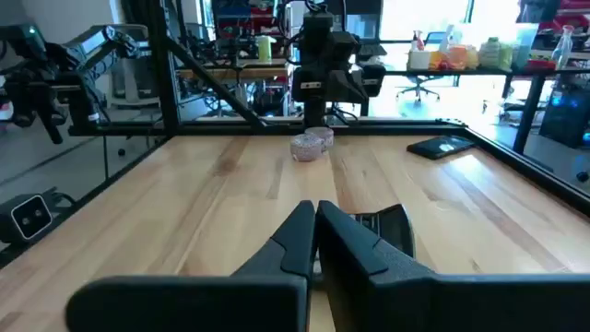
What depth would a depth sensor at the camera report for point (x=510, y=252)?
33.7 cm
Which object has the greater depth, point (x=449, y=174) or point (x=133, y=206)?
Point (x=449, y=174)
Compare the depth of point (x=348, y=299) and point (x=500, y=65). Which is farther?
Point (x=500, y=65)
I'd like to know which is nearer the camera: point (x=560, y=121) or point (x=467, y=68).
Point (x=467, y=68)
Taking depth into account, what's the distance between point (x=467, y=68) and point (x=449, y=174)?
196.0 cm
